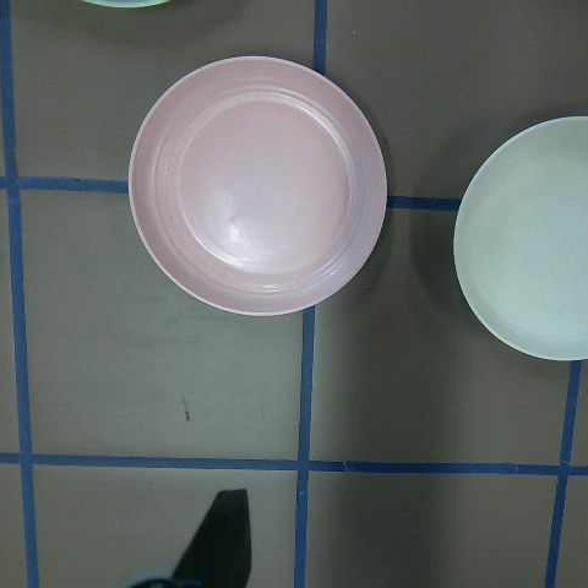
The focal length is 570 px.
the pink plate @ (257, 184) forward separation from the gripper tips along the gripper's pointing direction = 32.3 cm.
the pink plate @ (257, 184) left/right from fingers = Left 10.9 cm.
